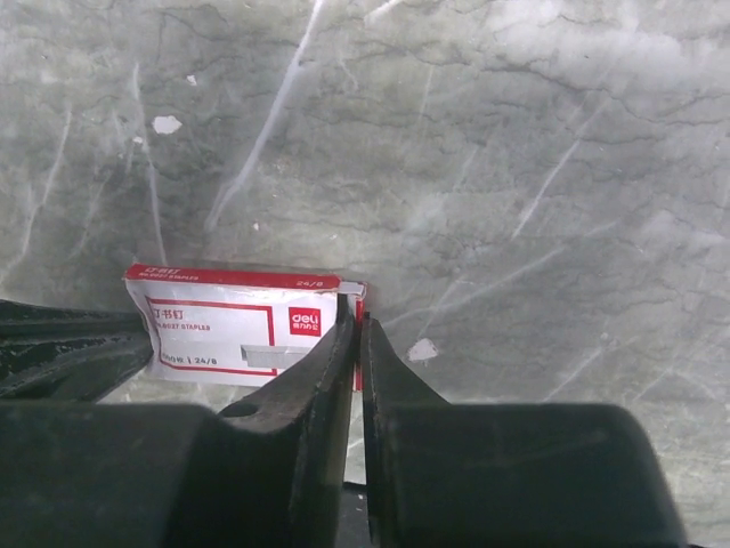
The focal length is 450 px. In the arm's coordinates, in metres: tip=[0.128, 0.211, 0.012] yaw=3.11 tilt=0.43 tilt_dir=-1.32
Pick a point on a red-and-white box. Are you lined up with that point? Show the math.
Red-and-white box: at (221, 325)
Where the gripper would land: (358, 323)
Gap right in the picture ≈ -0.042 m
Gap up in the picture ≈ 0.003 m
Picture right, in the arm's axes = (cos(yaw), sin(yaw)) = (cos(3.11), sin(3.11)) = (-1.000, 0.032)
Picture up, in the arm's axes = (-sin(yaw), cos(yaw)) = (-0.032, -1.000)
Move = gap right · picture right + gap up · picture up = -0.042 · (-1.000, 0.032) + 0.003 · (-0.032, -1.000) = (0.042, -0.004) m
Target = tip + move = (0.128, 0.211) + (0.042, -0.004) = (0.170, 0.207) m
Length of the move = √(0.042² + (-0.004)²) = 0.042 m
Lined up (within 0.02 m)? 0.042 ≥ 0.02, so no
